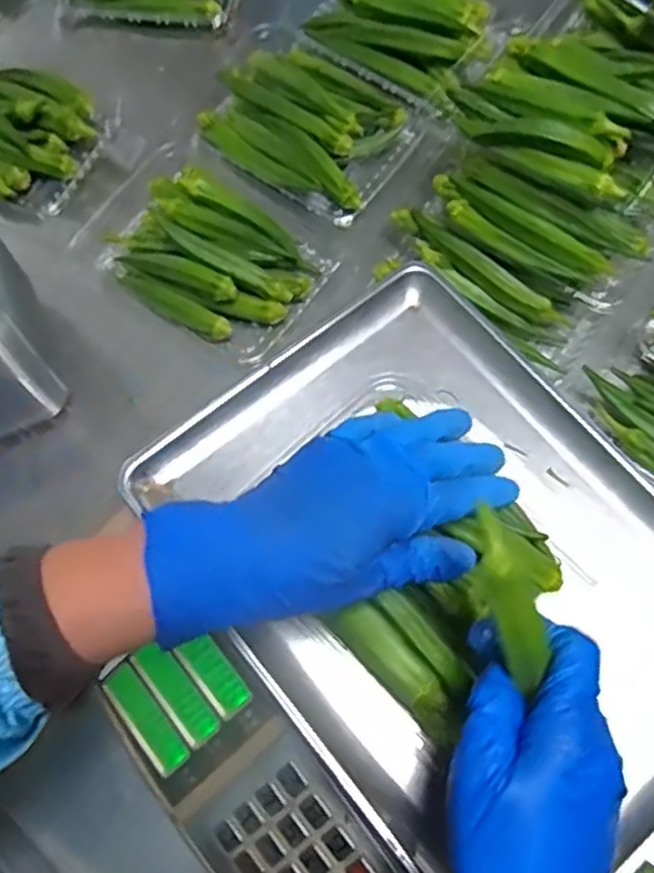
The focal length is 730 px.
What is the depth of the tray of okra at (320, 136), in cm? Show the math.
Edges: (219, 73), (392, 170)
True size ≈ 17.7 cm
Size in the image = √((392 − 219)² + (170 − 73)²) = 198 px
Depth = focal length × true size ÷ size in the image = 730 × 17.7 ÷ 198 = 65.3 cm
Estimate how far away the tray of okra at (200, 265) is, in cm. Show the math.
Edges: (149, 182), (303, 303)
True size ≈ 16.3 cm
Size in the image = √((303 − 149)² + (303 − 182)²) = 196 px
Depth = focal length × true size ÷ size in the image = 730 × 16.3 ÷ 196 = 60.7 cm
